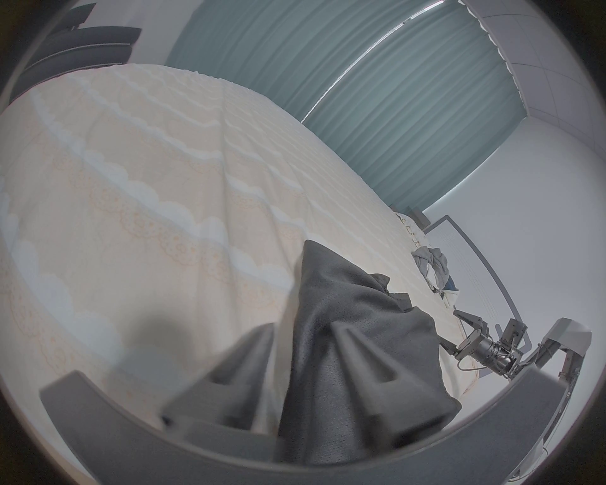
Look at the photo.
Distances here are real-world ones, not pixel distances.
The estimated distance from pixel (404, 119) to pixel (369, 168) is sixty centimetres.
Of the pair pixel (248, 246) and pixel (369, 168), the one farther out is pixel (369, 168).
The z-distance from the camera to pixel (387, 152) is one hundred thirty-eight centimetres.
The Euclidean distance from pixel (387, 152) to pixel (337, 237) measures one hundred sixty-five centimetres.
Between pixel (347, 240) and pixel (248, 246), the distance is seventeen centimetres.
